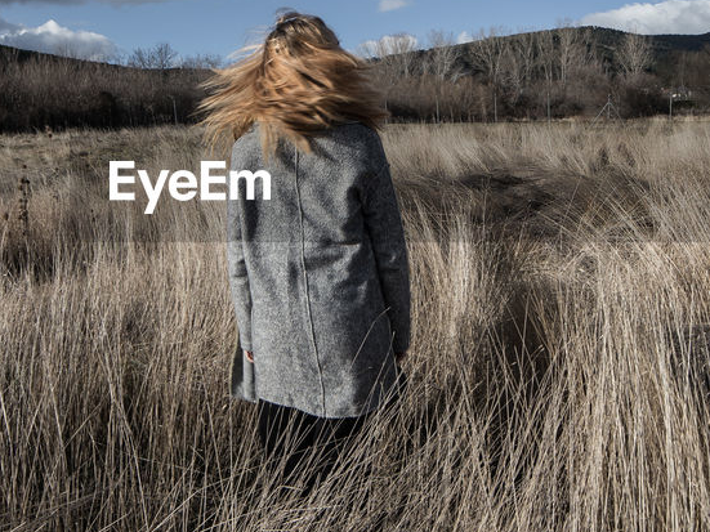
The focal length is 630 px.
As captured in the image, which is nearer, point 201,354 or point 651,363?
point 651,363

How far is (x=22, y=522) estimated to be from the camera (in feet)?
7.22

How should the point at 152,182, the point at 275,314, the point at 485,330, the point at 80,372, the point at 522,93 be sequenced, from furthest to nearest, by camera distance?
1. the point at 522,93
2. the point at 152,182
3. the point at 485,330
4. the point at 80,372
5. the point at 275,314

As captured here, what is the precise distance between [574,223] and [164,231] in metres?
4.01

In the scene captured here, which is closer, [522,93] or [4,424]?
[4,424]

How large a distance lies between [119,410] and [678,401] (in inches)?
79.1

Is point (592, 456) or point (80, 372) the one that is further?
point (80, 372)

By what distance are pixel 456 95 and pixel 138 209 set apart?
2524 centimetres

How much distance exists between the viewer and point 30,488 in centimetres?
241

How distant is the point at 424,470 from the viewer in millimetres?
2247

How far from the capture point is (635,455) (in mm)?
1821

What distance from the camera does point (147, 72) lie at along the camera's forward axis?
34001 mm

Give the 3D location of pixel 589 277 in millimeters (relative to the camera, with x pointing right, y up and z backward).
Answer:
(1584, -38, -4445)

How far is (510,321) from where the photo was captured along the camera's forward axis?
3.76 meters

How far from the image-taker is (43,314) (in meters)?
3.27

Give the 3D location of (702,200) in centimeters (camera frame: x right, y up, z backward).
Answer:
(326, 67, -610)

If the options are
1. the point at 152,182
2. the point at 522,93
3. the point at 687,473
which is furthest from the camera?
the point at 522,93

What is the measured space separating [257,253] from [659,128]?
1786 cm

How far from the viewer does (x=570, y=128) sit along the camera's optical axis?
57.5ft

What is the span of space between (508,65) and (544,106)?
15.1 m

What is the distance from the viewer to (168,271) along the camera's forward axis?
4221 mm

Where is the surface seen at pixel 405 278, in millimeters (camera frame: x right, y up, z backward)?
(155, -25, -2070)

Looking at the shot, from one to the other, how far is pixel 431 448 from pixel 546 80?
44373 millimetres
